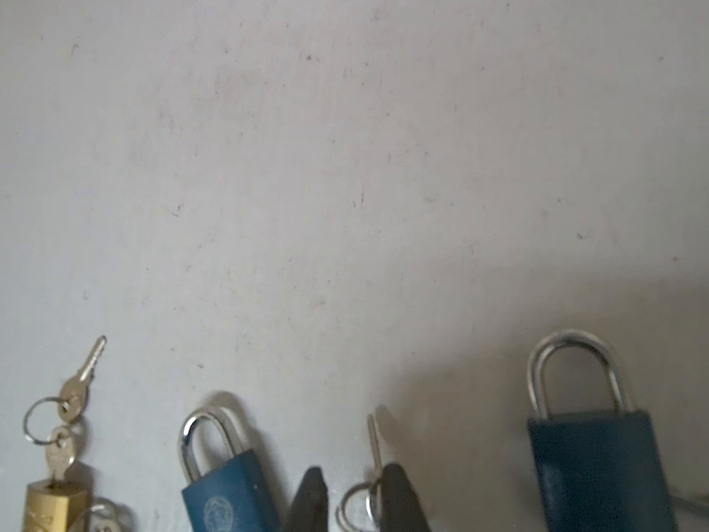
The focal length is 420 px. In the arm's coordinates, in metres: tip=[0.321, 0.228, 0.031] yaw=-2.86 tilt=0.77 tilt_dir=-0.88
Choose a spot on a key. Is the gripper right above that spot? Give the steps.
Key: pixel (372, 442)
Going straight down, the gripper lands at: (351, 488)
Gap right in the picture: about -0.003 m
Gap up in the picture: about 0.005 m
Picture right, in the arm's axes = (cos(yaw), sin(yaw)) = (cos(-2.86), sin(-2.86)) = (-0.961, -0.278)
Picture up, in the arm's axes = (-sin(yaw), cos(yaw)) = (0.278, -0.961)
Move = gap right * picture right + gap up * picture up = -0.003 * (-0.961, -0.278) + 0.005 * (0.278, -0.961) = (0.004, -0.004) m
Goal = tip + move = (0.321, 0.228) + (0.004, -0.004) = (0.325, 0.224) m
Length of the move = sqrt(0.004^2 + (-0.004)^2) = 0.006 m
Lined up (within 0.02 m)? 0.006 < 0.02, so yes
